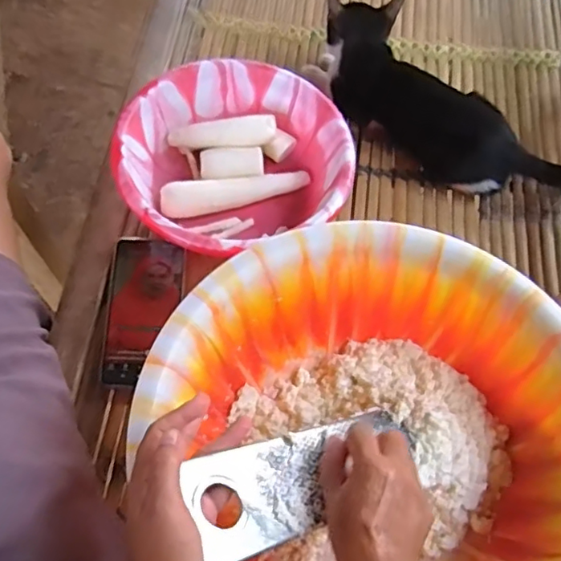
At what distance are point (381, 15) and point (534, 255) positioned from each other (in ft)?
1.126

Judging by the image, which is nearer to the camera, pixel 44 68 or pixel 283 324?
pixel 283 324

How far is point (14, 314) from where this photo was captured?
0.569 metres

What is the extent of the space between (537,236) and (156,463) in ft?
1.797

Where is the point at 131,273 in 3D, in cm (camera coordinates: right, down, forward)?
(-16.4, -0.7, 64.8)

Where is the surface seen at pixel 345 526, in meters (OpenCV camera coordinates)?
(0.045, 0.169, 0.398)

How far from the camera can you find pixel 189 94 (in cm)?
71.4

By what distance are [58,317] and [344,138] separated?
0.368 m

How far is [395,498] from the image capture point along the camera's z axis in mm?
400

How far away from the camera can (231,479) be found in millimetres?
414

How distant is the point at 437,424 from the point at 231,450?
0.207 meters

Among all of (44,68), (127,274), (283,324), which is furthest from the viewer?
(44,68)

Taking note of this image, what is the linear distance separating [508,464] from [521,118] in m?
0.474

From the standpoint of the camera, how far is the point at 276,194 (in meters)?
0.708

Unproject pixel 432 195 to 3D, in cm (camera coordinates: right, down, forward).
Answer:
(19.0, -10.6, 74.5)

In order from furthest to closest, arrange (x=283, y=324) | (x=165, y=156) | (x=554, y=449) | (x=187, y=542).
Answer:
(x=165, y=156), (x=283, y=324), (x=554, y=449), (x=187, y=542)

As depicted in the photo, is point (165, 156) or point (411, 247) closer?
point (411, 247)

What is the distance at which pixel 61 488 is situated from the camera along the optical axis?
1.474ft

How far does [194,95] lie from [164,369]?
0.381m

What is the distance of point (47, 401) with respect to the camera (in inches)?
19.97

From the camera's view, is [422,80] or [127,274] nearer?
[127,274]

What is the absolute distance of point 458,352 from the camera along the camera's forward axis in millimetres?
591

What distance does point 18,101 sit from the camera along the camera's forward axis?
4.785ft
